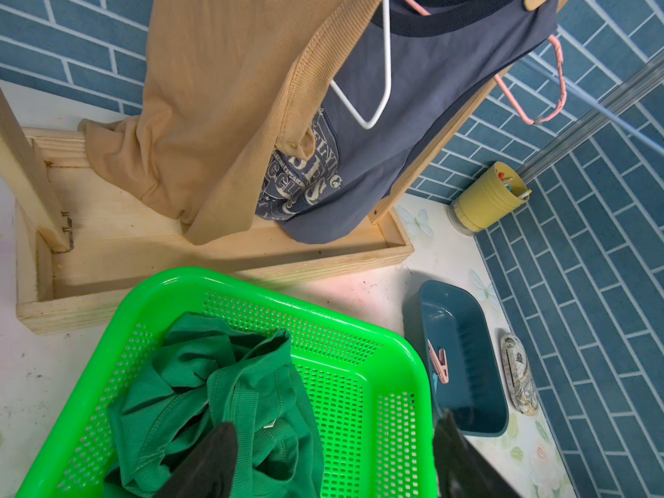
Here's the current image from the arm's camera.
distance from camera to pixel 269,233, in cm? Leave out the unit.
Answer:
48.7
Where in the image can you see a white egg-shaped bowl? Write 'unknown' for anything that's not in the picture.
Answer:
unknown
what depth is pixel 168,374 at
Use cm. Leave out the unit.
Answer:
27.1
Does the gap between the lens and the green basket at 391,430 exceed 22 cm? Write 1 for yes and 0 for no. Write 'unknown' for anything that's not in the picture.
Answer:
1
